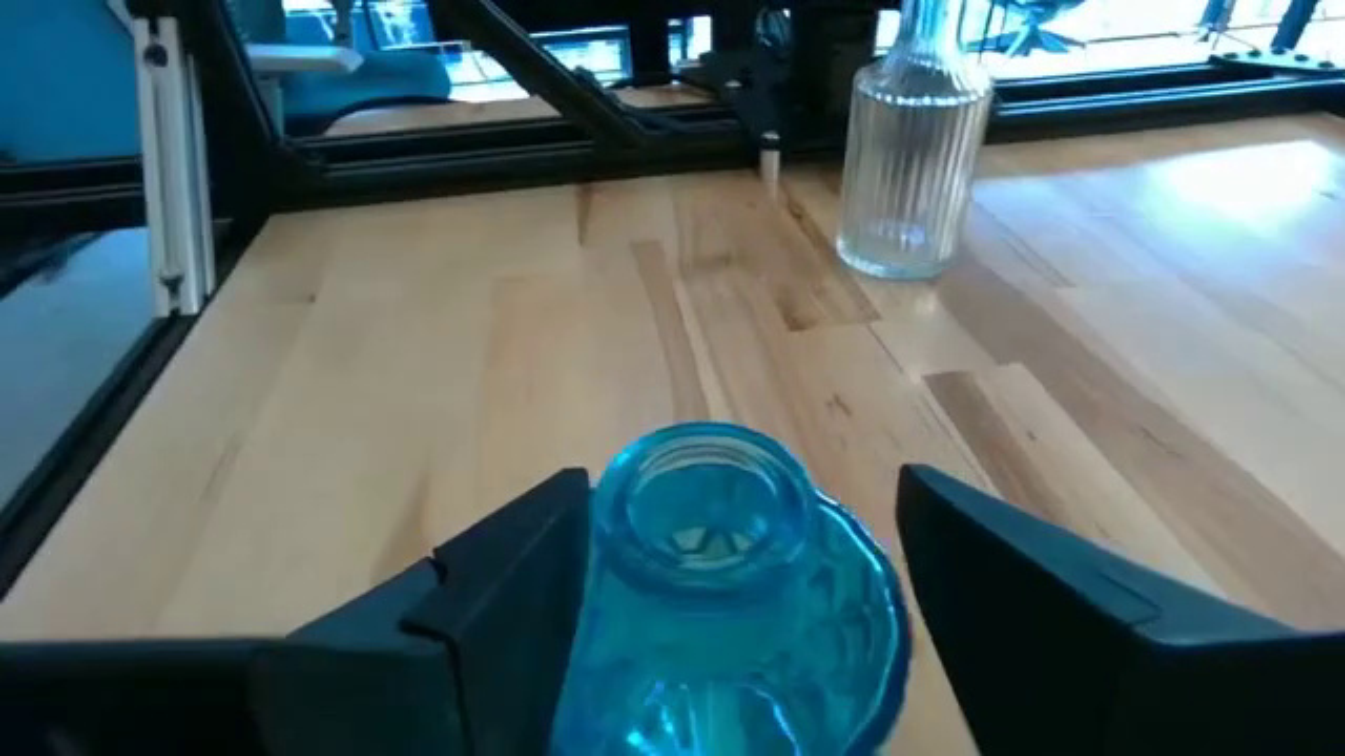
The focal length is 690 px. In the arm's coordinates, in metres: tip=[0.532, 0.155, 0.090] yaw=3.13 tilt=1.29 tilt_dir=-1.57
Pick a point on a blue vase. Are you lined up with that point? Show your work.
Blue vase: at (740, 658)
Going straight down, the gripper lands: below the picture
Error right in the picture ~ -0.004 m
Error up in the picture ~ -0.019 m (measured in the arm's xy plane; from this camera angle, the point appears above the landing spot)
Picture right, in the arm's axes = (cos(yaw), sin(yaw)) = (cos(3.13), sin(3.13)) = (-1.000, 0.012)
Picture up, in the arm's axes = (-sin(yaw), cos(yaw)) = (-0.012, -1.000)
Move = error right * picture right + error up * picture up = -0.004 * (-1.000, 0.012) + (-0.019) * (-0.012, -1.000) = (0.004, 0.019) m
Target = tip + move = (0.532, 0.155) + (0.004, 0.019) = (0.536, 0.174) m
Distance to move = sqrt(0.004**2 + 0.019**2) = 0.019 m
Lined up (within 0.02 m)? 0.019 < 0.02, so yes
